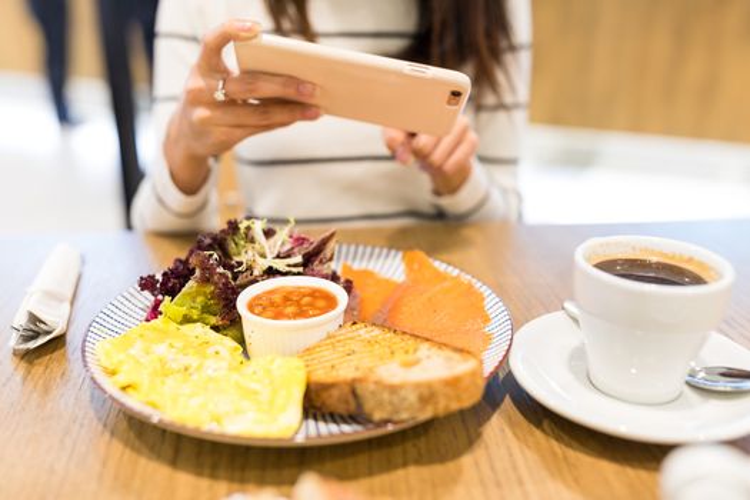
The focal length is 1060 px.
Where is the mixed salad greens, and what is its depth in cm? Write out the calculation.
Pixel: (235, 272)
Opposite edges: (147, 313), (335, 236)
Size in the image = √((335 − 147)² + (313 − 236)²) = 203 px
True size ≈ 13.8 cm
Depth = focal length × true size ÷ size in the image = 1060 × 13.8 ÷ 203 = 72.1 cm
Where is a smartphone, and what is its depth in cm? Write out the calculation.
Pixel: (363, 82)
Opposite edges: (235, 47), (460, 110)
Size in the image = √((460 − 235)² + (110 − 47)²) = 234 px
True size ≈ 16.0 cm
Depth = focal length × true size ÷ size in the image = 1060 × 16.0 ÷ 234 = 72.5 cm
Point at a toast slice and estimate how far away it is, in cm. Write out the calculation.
Pixel: (389, 375)
Opposite edges: (306, 367), (483, 383)
Size in the image = √((483 − 306)² + (383 − 367)²) = 178 px
True size ≈ 9.9 cm
Depth = focal length × true size ÷ size in the image = 1060 × 9.9 ÷ 178 = 59.0 cm
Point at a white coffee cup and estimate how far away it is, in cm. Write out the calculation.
Pixel: (646, 316)
Opposite edges: (622, 399), (669, 240)
Size in the image = √((669 − 622)² + (399 − 240)²) = 166 px
True size ≈ 9.3 cm
Depth = focal length × true size ÷ size in the image = 1060 × 9.3 ÷ 166 = 59.4 cm
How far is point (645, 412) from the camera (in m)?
0.601
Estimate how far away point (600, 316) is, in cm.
59.5
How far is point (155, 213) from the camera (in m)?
0.913
